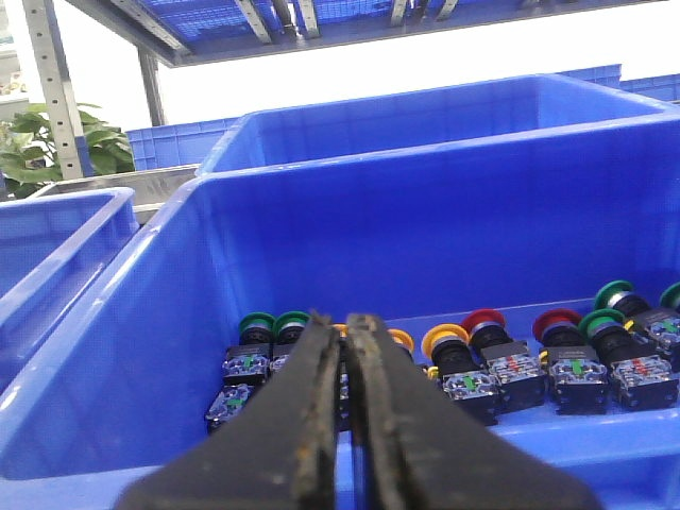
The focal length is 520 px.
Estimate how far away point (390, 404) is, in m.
0.078
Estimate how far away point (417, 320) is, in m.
0.482
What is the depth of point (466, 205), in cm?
44.3
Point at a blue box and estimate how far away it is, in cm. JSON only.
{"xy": [508, 108], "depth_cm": 73.4}
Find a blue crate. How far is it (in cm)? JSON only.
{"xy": [88, 238], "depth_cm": 34.6}
